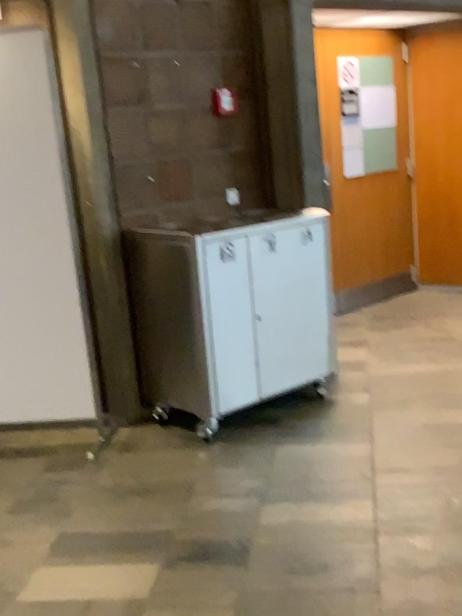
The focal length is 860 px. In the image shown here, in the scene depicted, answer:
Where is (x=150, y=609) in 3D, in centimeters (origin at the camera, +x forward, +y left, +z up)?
(278, 26, -96)

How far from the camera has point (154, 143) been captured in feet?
14.7

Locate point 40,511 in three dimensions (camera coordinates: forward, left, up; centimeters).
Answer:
(360, 78, -83)

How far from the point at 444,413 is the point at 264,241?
124 centimetres

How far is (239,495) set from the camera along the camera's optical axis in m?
3.56

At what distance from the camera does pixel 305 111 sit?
482 centimetres

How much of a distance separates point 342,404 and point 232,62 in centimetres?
195

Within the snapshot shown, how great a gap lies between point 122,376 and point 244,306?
807 mm

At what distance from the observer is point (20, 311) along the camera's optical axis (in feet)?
13.7

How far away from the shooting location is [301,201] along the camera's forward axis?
16.2 ft

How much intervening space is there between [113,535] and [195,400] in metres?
0.98

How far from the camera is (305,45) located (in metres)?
4.74

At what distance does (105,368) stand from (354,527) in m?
1.74

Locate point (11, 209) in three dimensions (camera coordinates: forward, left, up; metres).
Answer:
(4.07, 1.00, 0.45)

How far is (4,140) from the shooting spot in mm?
4006

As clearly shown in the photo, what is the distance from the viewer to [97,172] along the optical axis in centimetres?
425

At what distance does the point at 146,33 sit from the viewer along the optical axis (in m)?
4.37
